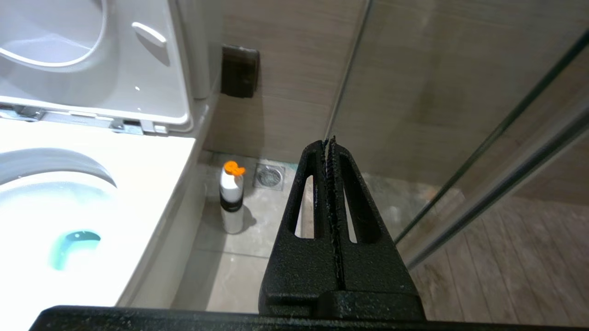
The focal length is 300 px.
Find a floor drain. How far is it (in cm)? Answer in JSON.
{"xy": [268, 173], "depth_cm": 101.1}
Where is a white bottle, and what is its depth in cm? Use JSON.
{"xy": [232, 174], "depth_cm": 67.1}
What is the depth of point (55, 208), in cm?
53.8
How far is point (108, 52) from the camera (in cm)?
40.4
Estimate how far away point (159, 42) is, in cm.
39.0
